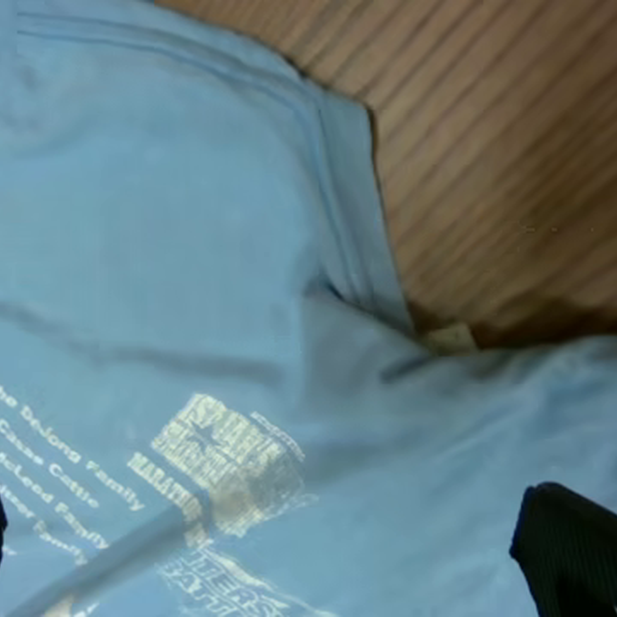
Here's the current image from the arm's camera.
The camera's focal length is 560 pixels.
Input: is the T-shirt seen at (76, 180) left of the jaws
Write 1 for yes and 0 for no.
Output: 1
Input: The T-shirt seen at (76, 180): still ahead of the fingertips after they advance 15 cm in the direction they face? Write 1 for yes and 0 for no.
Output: 1
